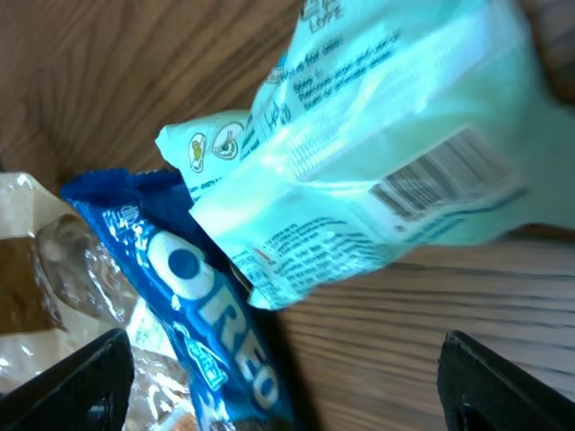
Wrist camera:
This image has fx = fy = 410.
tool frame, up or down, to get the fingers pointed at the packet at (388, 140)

up

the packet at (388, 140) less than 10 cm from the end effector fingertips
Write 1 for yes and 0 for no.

1

